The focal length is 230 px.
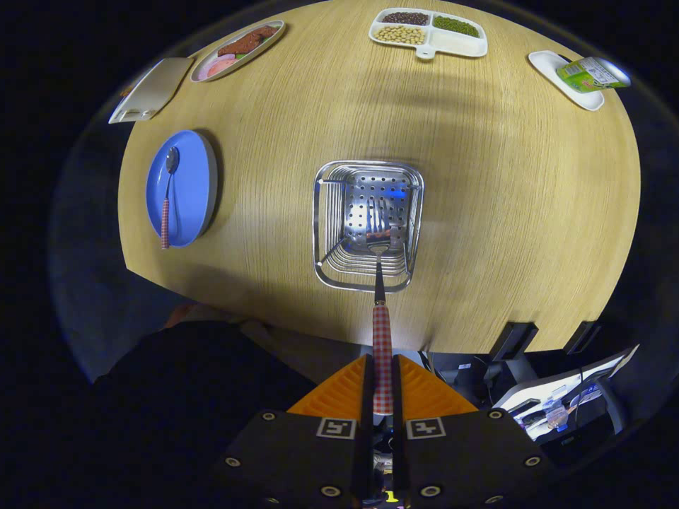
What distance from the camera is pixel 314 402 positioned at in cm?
8.4

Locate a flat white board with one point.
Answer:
(151, 90)

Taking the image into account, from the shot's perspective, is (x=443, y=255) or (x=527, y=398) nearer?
(x=443, y=255)

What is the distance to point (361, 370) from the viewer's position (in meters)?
0.12

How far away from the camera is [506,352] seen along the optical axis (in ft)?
0.88

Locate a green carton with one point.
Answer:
(580, 76)

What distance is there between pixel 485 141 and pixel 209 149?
13.91 inches

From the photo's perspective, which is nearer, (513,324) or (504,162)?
(504,162)

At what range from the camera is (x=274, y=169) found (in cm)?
26.6

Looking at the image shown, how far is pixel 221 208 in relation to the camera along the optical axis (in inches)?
12.10

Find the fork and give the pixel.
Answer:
(381, 332)

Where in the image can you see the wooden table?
[506, 177]

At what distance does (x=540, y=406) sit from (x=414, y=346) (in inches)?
19.87

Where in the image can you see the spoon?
(167, 198)

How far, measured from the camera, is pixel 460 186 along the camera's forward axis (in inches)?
8.57

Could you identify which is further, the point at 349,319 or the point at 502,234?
the point at 349,319

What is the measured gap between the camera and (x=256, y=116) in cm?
24.6

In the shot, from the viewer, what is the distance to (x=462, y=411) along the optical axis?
6.4cm

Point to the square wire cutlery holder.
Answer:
(325, 212)

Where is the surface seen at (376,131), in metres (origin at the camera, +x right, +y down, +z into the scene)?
(0.034, -0.156, 0.220)

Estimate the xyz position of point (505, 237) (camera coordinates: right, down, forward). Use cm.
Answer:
(19.3, -2.5, 22.3)

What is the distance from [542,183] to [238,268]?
441 millimetres

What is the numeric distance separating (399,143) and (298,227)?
165 millimetres
